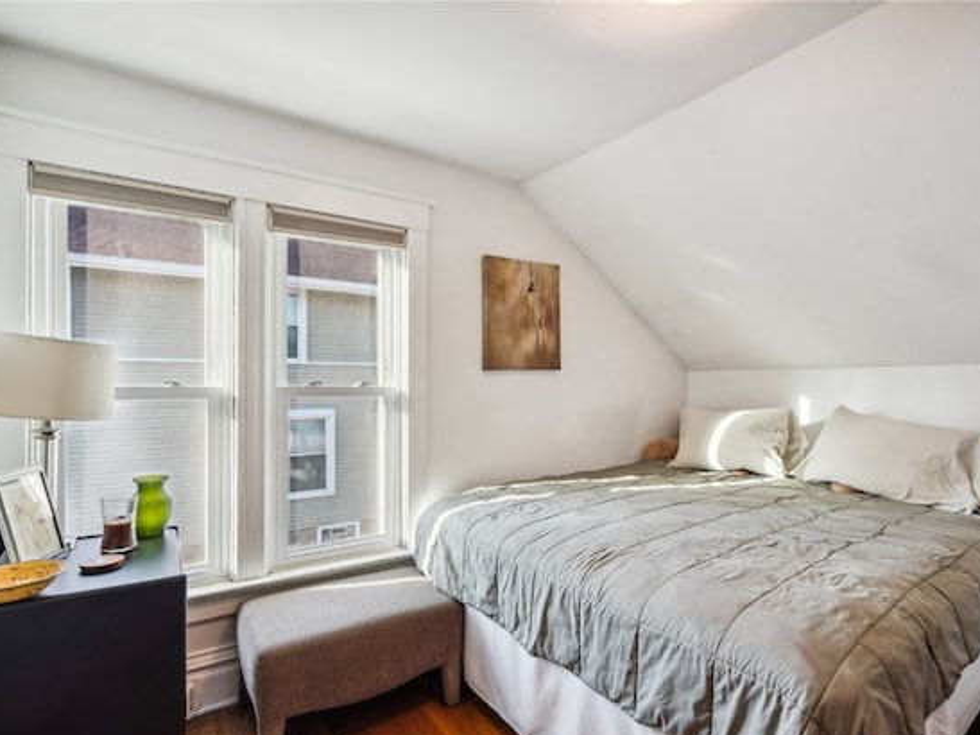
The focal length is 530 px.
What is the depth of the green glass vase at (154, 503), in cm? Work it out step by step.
Edges: (152, 474), (154, 539)
Physical size ≈ 21.3 cm
Apparent size = √((154 - 152)² + (539 - 474)²) = 65 px
Distance from the camera = focal length · physical size / apparent size = 530 · 21.3 / 65 = 173.7 cm
